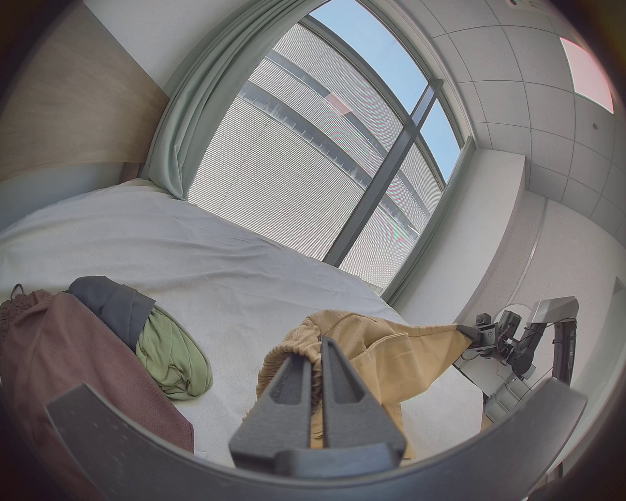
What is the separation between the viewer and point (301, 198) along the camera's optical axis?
4.206 feet

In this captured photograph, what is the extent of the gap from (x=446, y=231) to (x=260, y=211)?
2154 millimetres

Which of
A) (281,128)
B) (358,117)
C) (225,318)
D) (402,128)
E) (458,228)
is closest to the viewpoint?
(225,318)

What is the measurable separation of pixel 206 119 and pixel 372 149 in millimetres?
1338

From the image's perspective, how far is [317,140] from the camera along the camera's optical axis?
1128 millimetres

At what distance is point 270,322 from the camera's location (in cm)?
41.3

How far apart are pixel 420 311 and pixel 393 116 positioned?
84.76 inches

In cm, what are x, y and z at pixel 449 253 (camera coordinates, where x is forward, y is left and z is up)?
(169.5, -165.2, -3.6)

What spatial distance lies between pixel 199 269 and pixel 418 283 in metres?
2.220

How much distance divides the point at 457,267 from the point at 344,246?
1.407 m

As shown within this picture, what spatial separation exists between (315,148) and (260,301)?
3.775 feet

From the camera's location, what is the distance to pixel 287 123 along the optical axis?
0.982 meters

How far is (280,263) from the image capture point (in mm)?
853

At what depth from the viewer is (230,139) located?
871 mm

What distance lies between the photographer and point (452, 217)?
5.802 ft

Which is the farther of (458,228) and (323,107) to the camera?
(458,228)

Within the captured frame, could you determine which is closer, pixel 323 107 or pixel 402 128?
pixel 323 107

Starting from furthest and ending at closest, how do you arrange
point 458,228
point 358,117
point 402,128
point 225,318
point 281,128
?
point 458,228 → point 402,128 → point 358,117 → point 281,128 → point 225,318

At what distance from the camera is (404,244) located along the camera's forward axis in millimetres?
1900

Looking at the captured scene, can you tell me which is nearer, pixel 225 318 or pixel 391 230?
pixel 225 318

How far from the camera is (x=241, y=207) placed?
1097 millimetres

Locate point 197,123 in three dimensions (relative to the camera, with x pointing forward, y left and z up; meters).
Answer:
(0.656, 0.617, 0.679)

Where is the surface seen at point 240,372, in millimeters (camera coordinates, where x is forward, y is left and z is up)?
(246, 129, -216)
